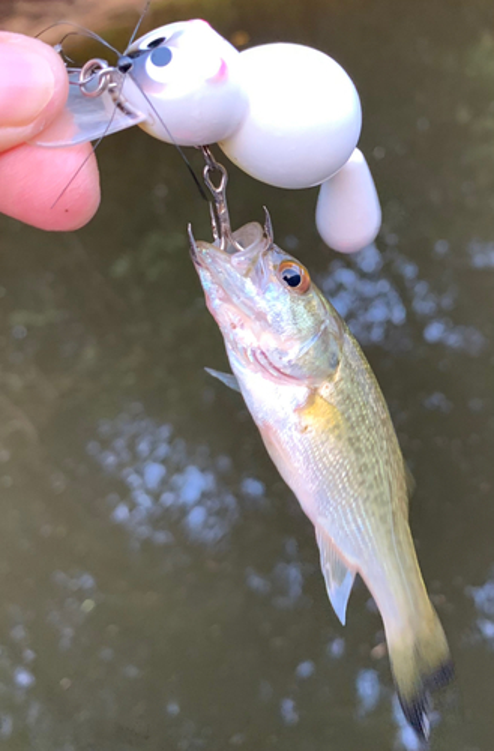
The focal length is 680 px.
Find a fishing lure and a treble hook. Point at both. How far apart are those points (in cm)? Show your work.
Fishing lure: at (237, 113), depth ≈ 12.0 cm
Treble hook: at (218, 202), depth ≈ 13.2 cm
Gap across the image ≈ 1.3 cm
Depth gap = 13.2 - 12.0 = 1.2 cm
Total distance = sqrt(gap across the image^2 + depth gap^2) = sqrt(1.3^2 + 1.2^2) = 1.8 cm
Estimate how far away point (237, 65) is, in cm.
11.9
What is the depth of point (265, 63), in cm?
12.1
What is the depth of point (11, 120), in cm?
11.3
